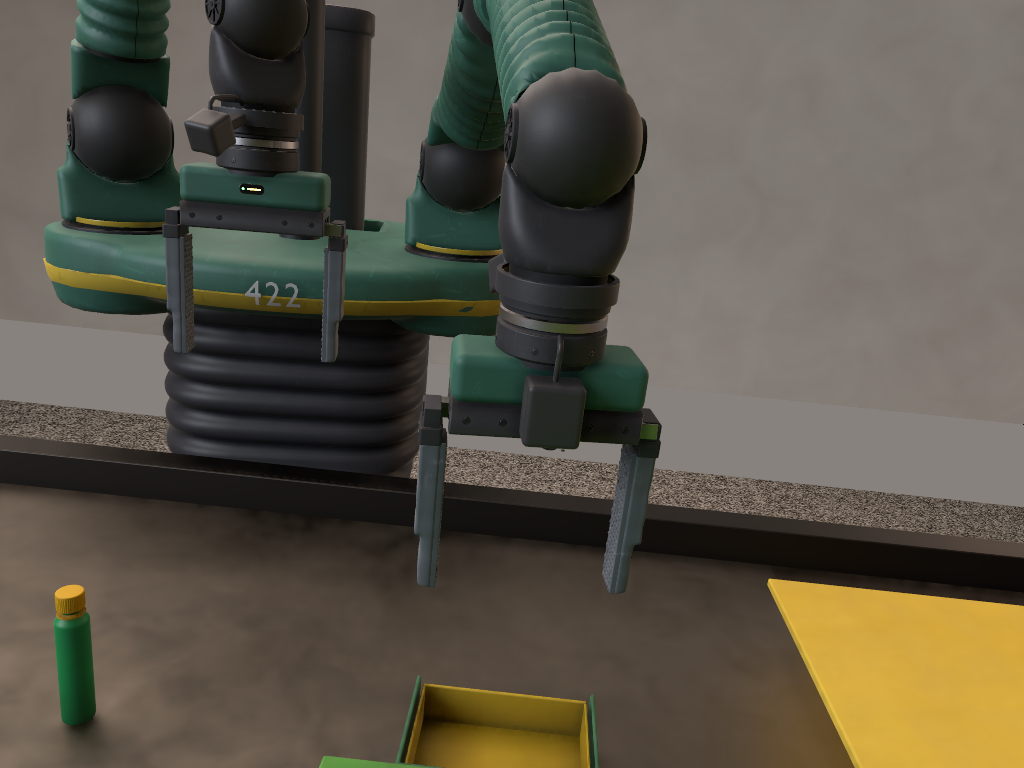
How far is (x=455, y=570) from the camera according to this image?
0.82 metres

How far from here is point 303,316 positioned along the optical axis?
0.90 metres

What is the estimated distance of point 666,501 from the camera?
3022mm

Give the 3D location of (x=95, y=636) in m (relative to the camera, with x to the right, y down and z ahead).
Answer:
(-0.341, 0.207, 0.666)

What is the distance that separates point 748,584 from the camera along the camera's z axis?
84.6 cm

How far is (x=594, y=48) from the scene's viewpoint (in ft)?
1.47

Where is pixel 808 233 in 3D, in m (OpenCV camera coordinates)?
(1.529, -0.776, 4.194)

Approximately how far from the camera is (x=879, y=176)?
13.440 feet

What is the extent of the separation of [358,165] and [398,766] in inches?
34.22

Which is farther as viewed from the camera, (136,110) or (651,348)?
(651,348)

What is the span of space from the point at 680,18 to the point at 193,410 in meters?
3.64

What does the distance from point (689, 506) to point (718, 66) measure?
2.27 metres

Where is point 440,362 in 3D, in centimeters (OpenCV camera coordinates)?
(-39.5, -11.9, 449.1)

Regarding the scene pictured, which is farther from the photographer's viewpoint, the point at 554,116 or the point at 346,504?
the point at 346,504

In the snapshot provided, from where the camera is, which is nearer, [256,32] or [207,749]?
[207,749]

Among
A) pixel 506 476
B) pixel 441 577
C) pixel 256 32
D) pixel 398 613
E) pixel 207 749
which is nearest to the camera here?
pixel 207 749

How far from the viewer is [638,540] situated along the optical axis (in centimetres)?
50.6

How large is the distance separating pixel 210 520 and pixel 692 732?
53.7cm

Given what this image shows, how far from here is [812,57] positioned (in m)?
3.95

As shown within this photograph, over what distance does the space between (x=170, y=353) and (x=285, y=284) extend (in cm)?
24.2

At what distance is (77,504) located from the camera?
87.7 cm

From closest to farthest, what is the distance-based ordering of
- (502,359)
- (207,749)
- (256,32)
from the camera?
1. (502,359)
2. (207,749)
3. (256,32)

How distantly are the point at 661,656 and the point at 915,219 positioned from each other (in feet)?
13.40
